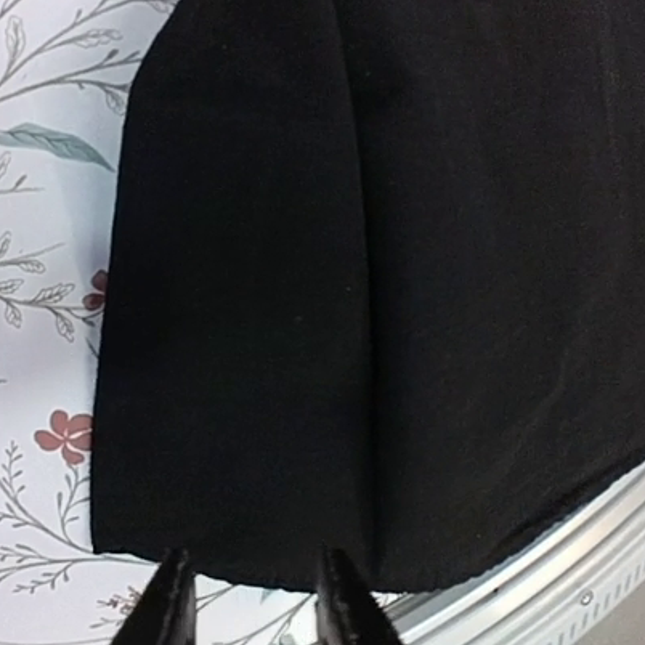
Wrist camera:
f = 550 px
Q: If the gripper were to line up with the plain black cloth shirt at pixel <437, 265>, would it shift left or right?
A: Right, I think.
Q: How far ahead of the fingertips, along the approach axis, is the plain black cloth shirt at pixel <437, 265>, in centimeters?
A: 10.6 cm more.
